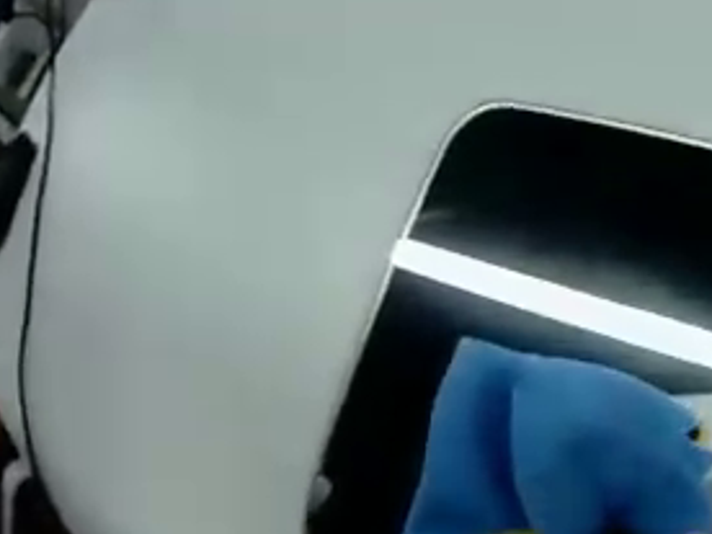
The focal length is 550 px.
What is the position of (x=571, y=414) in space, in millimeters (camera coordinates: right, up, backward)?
(40, -29, -95)

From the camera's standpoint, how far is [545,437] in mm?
96

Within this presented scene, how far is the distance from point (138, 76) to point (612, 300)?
33.0cm

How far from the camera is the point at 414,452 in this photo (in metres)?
0.148

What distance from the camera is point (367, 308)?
0.571 ft

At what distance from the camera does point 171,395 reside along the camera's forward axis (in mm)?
218

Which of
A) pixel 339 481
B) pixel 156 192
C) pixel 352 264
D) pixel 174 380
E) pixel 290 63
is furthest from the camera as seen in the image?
pixel 156 192

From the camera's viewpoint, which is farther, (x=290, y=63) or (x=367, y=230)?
(x=290, y=63)

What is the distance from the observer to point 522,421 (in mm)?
102

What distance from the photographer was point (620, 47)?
0.155m

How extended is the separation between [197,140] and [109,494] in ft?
0.567

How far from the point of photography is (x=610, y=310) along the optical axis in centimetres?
12.9

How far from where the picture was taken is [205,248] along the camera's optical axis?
0.230 m

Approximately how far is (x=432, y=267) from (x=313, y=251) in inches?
1.99

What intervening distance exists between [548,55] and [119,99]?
11.37 inches

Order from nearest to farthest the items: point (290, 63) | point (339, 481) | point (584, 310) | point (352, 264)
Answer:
point (584, 310)
point (339, 481)
point (352, 264)
point (290, 63)

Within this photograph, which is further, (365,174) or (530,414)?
(365,174)

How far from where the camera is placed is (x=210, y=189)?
0.790 feet

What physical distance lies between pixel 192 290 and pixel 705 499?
0.202m

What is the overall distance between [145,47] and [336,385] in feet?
0.974

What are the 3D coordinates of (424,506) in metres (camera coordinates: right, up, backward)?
(0.014, -0.058, -0.124)

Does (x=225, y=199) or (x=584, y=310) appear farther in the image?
(x=225, y=199)

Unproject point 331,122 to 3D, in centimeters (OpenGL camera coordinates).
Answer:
(-1.2, 5.6, -21.1)
